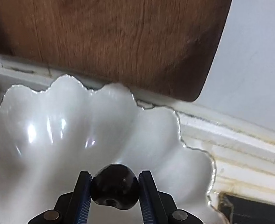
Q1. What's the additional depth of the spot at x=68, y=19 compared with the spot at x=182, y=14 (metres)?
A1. 0.028

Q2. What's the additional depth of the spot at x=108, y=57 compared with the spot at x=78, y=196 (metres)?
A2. 0.083

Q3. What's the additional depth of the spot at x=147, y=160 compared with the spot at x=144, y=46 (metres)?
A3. 0.060

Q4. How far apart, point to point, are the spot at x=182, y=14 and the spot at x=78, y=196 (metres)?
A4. 0.126

